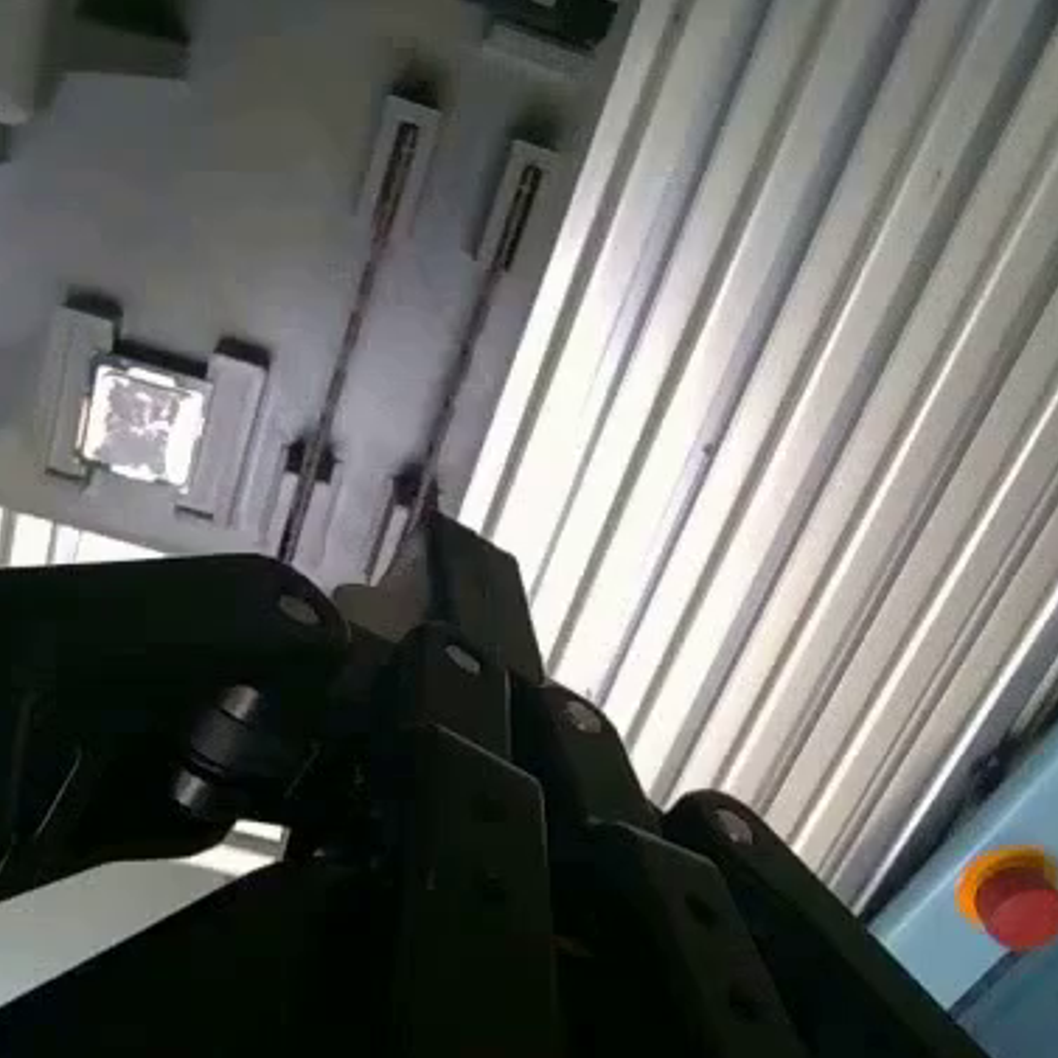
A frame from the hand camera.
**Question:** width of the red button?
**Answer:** 32 millimeters

